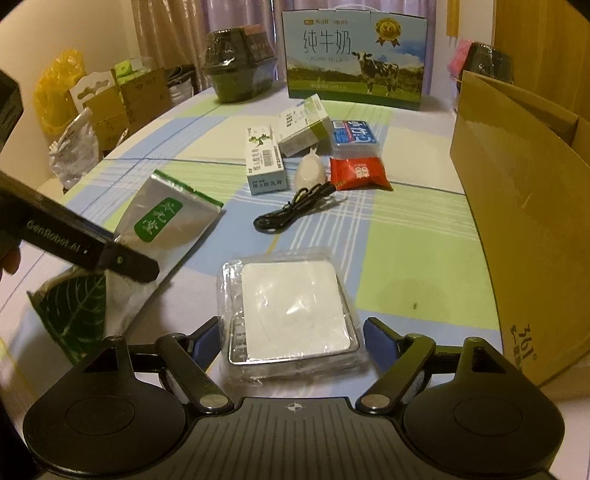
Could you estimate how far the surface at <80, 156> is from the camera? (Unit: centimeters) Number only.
84.8
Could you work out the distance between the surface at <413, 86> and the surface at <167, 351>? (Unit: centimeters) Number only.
54.7
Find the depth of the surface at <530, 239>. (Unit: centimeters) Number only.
12.5
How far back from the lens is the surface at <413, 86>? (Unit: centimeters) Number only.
41.1
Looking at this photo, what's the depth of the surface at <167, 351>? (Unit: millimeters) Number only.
79
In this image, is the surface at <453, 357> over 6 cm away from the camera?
yes
